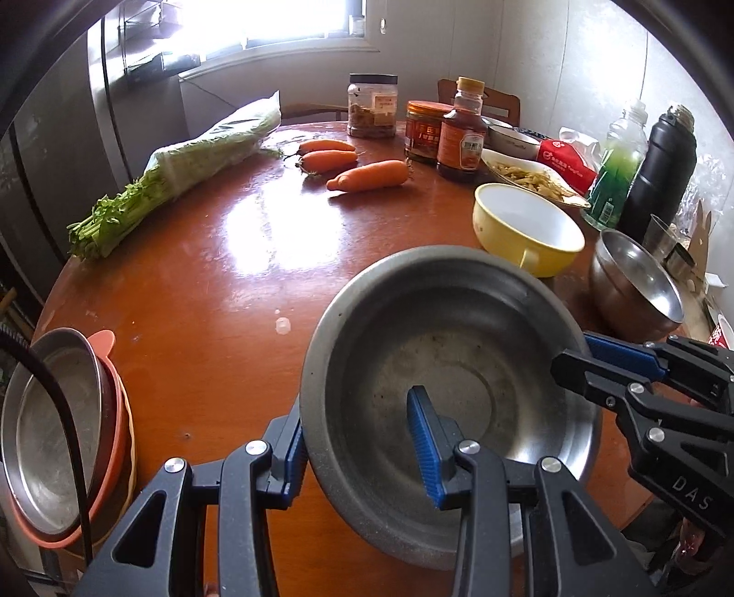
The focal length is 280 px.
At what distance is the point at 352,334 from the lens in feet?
0.388

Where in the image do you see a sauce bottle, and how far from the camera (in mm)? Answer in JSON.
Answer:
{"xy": [461, 133], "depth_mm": 287}

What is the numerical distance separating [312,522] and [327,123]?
29.82 inches

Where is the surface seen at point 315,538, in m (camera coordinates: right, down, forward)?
(-0.023, 0.105, 0.105)

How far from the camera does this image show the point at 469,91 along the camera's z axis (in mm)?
247

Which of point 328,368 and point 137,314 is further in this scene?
point 137,314

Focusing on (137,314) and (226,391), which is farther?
(137,314)

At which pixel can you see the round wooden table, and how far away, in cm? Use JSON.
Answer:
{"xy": [207, 285], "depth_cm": 20.6}

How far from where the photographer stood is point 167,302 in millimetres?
194

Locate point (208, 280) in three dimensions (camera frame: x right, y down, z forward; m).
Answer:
(-0.131, -0.034, 0.210)

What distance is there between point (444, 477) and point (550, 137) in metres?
1.321

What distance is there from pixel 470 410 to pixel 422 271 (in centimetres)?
7.7

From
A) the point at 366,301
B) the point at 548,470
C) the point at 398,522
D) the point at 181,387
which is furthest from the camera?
the point at 181,387

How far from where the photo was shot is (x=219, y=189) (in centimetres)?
32.4

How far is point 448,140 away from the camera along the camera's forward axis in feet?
0.999

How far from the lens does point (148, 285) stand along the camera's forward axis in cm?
20.6

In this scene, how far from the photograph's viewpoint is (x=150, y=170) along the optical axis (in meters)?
0.246

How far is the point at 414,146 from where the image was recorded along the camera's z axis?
37.2cm

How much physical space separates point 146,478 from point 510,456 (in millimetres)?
208

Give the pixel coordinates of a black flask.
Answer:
[661, 170]
